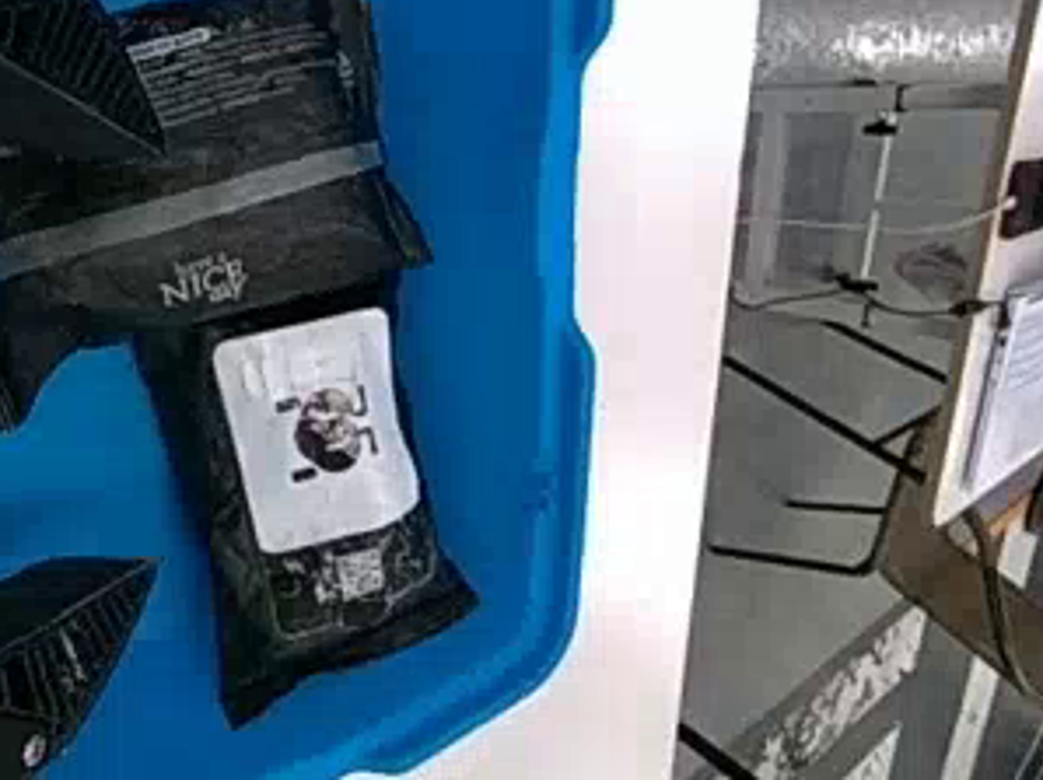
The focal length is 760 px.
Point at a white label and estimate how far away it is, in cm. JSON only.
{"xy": [299, 519], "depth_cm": 22.4}
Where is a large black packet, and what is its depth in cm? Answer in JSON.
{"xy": [141, 204], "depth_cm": 18.0}
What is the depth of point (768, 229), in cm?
107.0
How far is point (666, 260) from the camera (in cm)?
35.7
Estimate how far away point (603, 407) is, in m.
0.36
